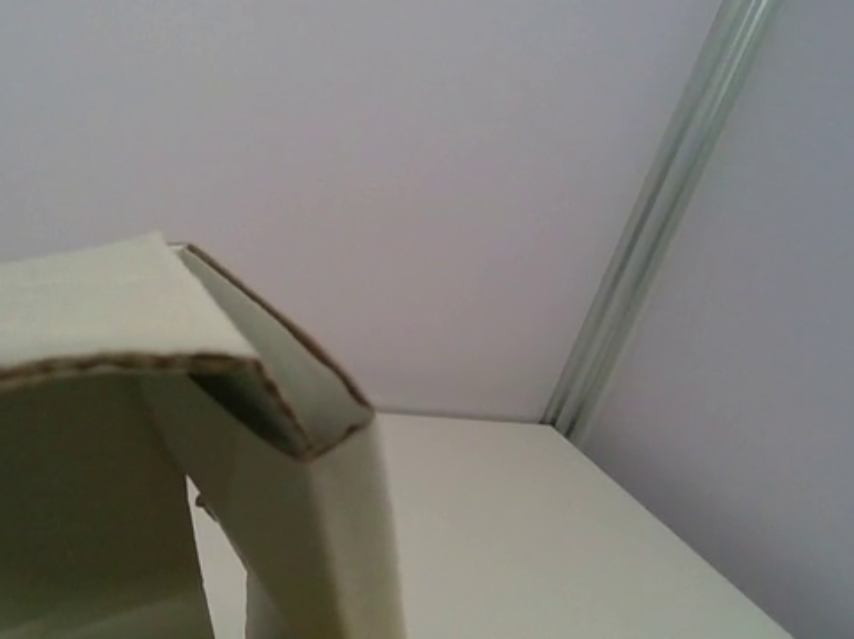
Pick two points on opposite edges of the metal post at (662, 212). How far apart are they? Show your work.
Real span ≈ 4.4 cm
Endpoints: (638, 201), (678, 219)
Span in the image = √((678 − 638)² + (219 − 201)²) = 44 px
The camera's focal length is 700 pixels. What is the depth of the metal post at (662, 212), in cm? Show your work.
Depth = focal length × real span / span in the image = 700 × 4.4 / 44 = 70.0 cm
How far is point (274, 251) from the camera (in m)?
0.597
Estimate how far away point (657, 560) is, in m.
0.545
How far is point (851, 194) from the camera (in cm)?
54.4
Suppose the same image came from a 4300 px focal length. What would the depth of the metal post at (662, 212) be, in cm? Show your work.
Depth = focal length × real span / span in the image = 4300 × 4.4 / 44 = 430.0 cm
